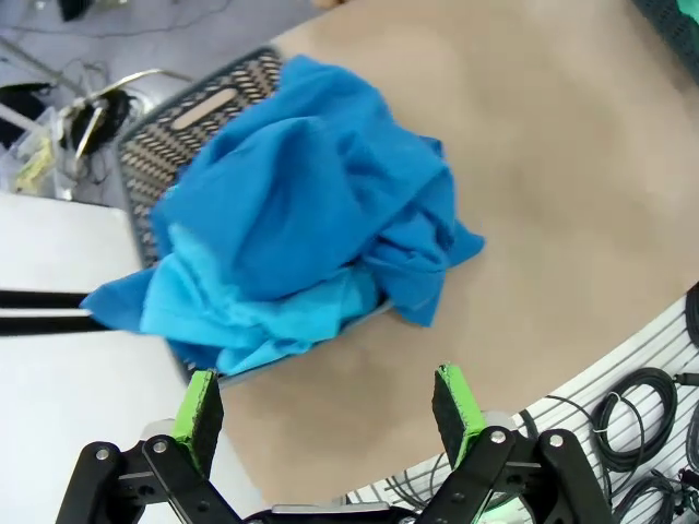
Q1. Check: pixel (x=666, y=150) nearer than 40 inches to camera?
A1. Yes.

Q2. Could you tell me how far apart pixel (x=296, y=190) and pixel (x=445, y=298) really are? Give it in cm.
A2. 23.8 centimetres.

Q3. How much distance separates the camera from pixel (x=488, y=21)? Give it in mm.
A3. 461 millimetres.

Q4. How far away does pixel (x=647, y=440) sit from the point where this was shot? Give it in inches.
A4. 19.3 inches.

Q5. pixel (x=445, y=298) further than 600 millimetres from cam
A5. No.

